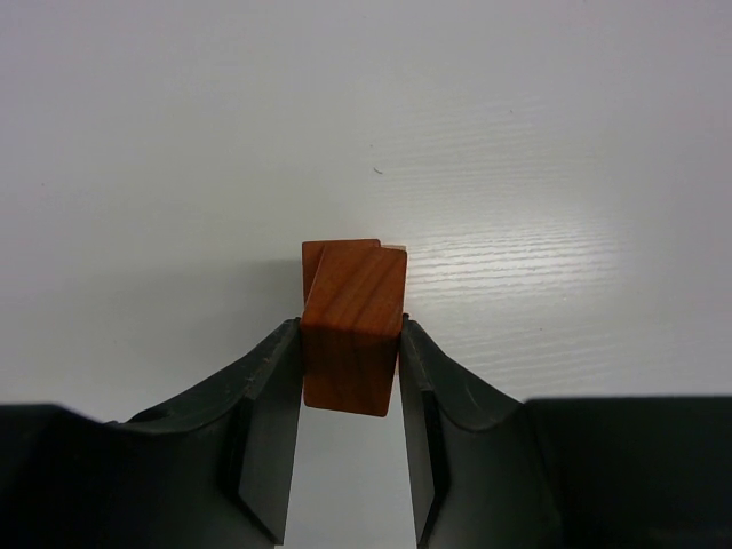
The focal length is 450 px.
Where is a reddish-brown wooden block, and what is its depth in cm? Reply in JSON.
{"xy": [355, 326], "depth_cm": 13.4}
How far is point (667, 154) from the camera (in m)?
0.271
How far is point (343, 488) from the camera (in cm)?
26.7
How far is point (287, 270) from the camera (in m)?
0.270
